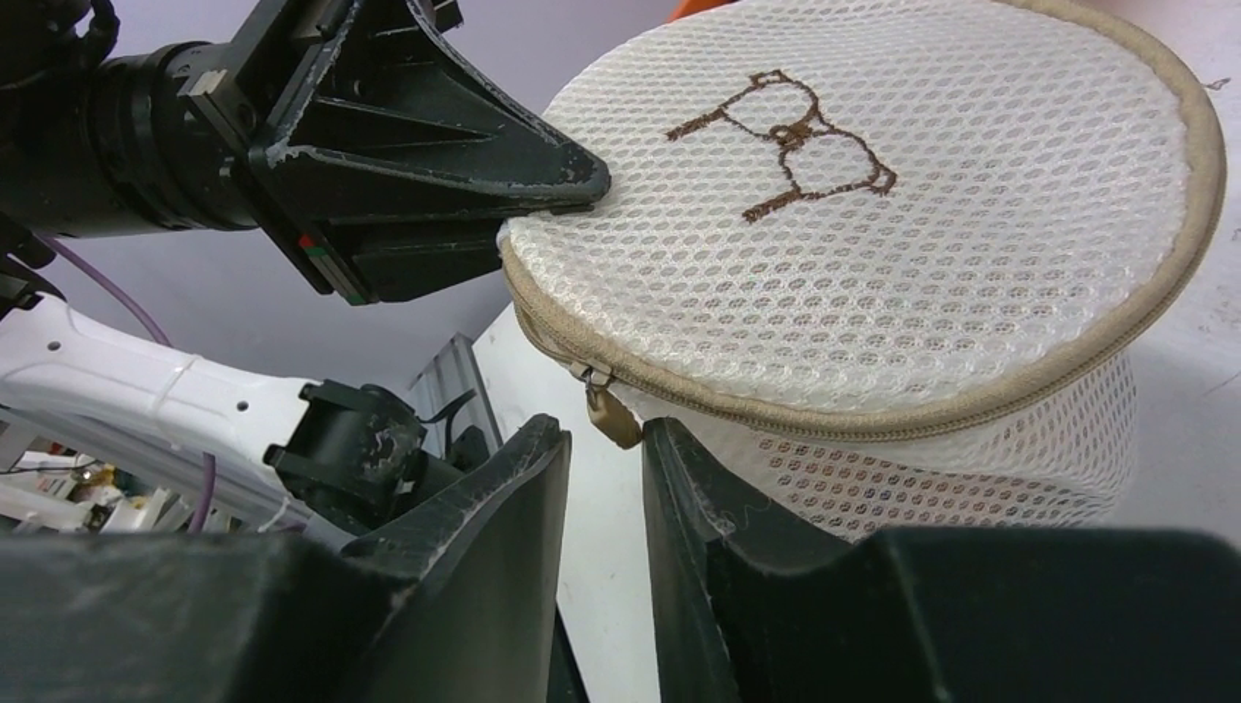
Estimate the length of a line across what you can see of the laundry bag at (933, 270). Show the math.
Real size ~ 14.0 cm
Edge pixels: (505, 270), (1193, 270)
Apparent size = 1193 - 505 = 688 px
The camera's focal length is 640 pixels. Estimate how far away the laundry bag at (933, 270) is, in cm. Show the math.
Distance from the camera = focal length * real size / apparent size = 640 * 14.0 / 688 = 13.0 cm
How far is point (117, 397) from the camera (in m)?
0.40
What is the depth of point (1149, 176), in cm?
12.9
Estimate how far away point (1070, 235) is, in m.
0.13
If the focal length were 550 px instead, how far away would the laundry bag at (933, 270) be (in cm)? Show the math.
Distance from the camera = focal length * real size / apparent size = 550 * 14.0 / 688 = 11.2 cm
